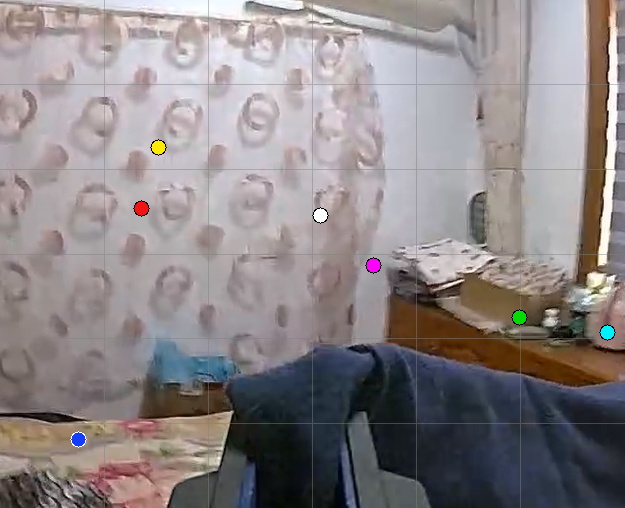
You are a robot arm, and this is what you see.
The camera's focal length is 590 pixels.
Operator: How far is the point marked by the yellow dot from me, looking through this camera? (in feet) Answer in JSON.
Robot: {"value_ft": 7.1}
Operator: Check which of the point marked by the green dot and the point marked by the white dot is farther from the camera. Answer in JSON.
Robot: {"value": "point marked by the white dot"}
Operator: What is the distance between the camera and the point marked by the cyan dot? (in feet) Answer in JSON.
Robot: {"value_ft": 6.0}
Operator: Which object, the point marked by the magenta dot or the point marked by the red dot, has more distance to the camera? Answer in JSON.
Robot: {"value": "point marked by the magenta dot"}
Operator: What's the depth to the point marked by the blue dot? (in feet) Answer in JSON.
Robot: {"value_ft": 4.6}
